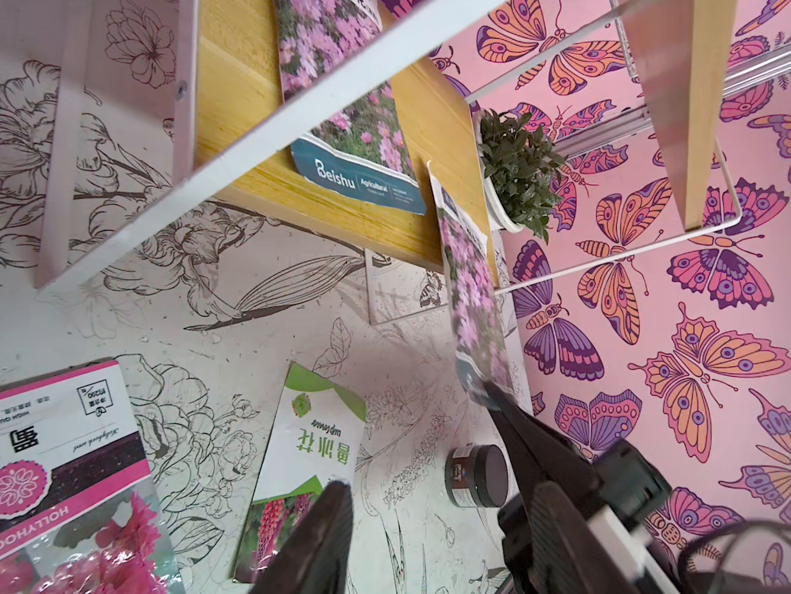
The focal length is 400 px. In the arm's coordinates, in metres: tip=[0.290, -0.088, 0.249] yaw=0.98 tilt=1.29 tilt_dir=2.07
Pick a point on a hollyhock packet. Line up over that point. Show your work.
Hollyhock packet: pixel (36, 551)
Where the gripper would land: (51, 524)
Gap right in the picture ~ -0.001 m
Gap up in the picture ~ -0.011 m
Picture right, in the arm's axes = (cos(yaw), sin(yaw)) = (cos(0.98), sin(0.98)) = (0.557, 0.830)
Picture up, in the arm's axes = (-sin(yaw), cos(yaw)) = (-0.830, 0.557)
Move = gap right * picture right + gap up * picture up = -0.001 * (0.557, 0.830) + (-0.011) * (-0.830, 0.557) = (0.009, -0.007) m
Goal = tip + move = (0.290, -0.088) + (0.009, -0.007) = (0.299, -0.095) m
Length of the move = sqrt(0.009**2 + (-0.007)**2) = 0.011 m
Lined up to begin with (within 0.02 m)? 0.011 < 0.02, so yes
